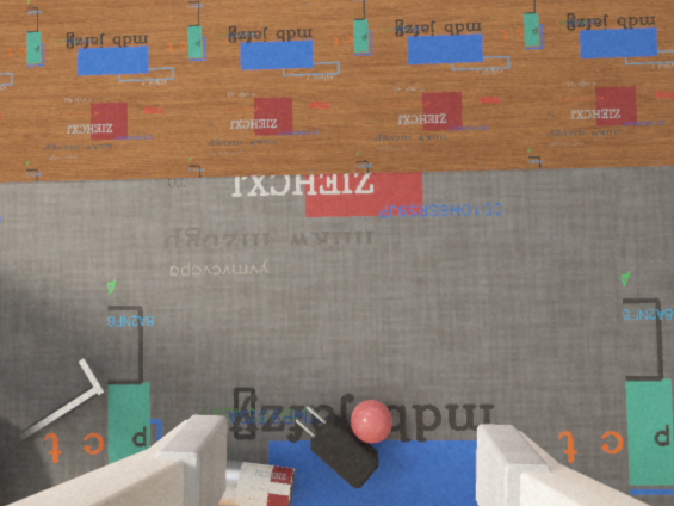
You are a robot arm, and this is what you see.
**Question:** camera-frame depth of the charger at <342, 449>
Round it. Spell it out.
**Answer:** forty centimetres

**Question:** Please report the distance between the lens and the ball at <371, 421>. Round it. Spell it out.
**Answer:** thirty-nine centimetres

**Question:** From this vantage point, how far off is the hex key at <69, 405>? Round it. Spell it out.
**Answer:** forty-two centimetres

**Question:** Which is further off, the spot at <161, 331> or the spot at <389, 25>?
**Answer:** the spot at <389, 25>

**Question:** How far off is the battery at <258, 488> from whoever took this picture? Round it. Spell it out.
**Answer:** thirty-nine centimetres

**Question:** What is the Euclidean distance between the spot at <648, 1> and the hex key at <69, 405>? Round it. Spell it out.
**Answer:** one hundred eighteen centimetres

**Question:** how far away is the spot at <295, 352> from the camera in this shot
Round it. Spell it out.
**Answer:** forty-three centimetres

